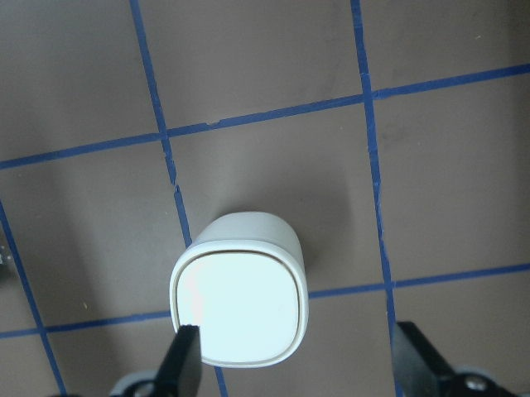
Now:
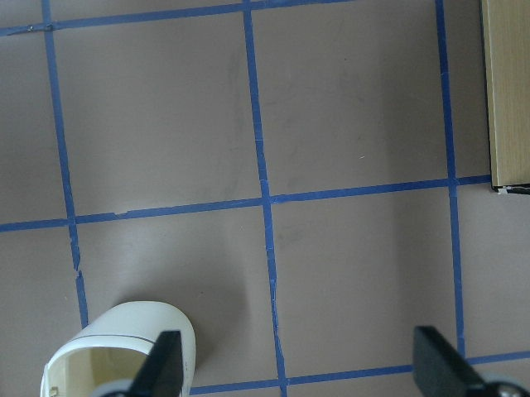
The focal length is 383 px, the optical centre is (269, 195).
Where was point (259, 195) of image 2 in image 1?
[360, 91]
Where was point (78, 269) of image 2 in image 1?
[175, 183]
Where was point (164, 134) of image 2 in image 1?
[252, 30]
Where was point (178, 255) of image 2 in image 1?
[275, 164]
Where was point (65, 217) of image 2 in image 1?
[156, 131]
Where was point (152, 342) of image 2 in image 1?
[274, 243]
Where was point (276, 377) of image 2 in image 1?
[381, 281]
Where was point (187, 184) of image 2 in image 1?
[280, 86]
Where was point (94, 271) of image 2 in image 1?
[192, 185]
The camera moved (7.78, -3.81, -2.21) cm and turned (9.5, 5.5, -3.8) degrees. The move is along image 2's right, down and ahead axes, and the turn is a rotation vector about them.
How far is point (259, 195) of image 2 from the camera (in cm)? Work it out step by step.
Same point in image 1: (360, 91)
Lens distortion: small
Without the rotation = (360, 91) rotated by (-9.5, -5.5, 3.8) degrees = (324, 163)
Parallax in x = 324 - 259 = 65 px
Pixels from centre = 324 - 269 = 55 px
Depth = (focal length * move right - pixels from centre * move ahead) / parallax = (383 * 7.78 - 55 * (-2.21)) / 65 = (2979.74 - (-121.55)) / 65 = 3101.29 / 65 = 47.7 cm
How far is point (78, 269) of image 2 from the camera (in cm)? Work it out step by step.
Same point in image 1: (175, 183)
Lens distortion: small
Without the rotation = (175, 183) rotated by (-9.5, -5.5, 3.8) degrees = (133, 240)
Parallax in x = 133 - 78 = 55 px
Pixels from centre = 133 - 269 = -136 px
Depth = (focal length * move right - pixels from centre * move ahead) / parallax = (383 * 7.78 - (-136) * (-2.21)) / 55 = (2979.74 - 300.56) / 55 = 2679.18 / 55 = 48.7 cm
